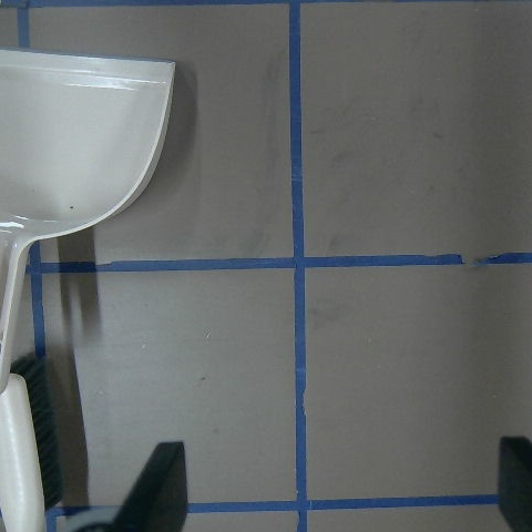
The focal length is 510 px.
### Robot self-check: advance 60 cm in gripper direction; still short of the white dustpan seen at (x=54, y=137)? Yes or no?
no

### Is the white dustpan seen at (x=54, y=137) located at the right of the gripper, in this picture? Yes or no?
no

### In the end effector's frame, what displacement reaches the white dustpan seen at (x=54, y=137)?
left by 23.7 cm, up by 14.5 cm, forward by 31.7 cm

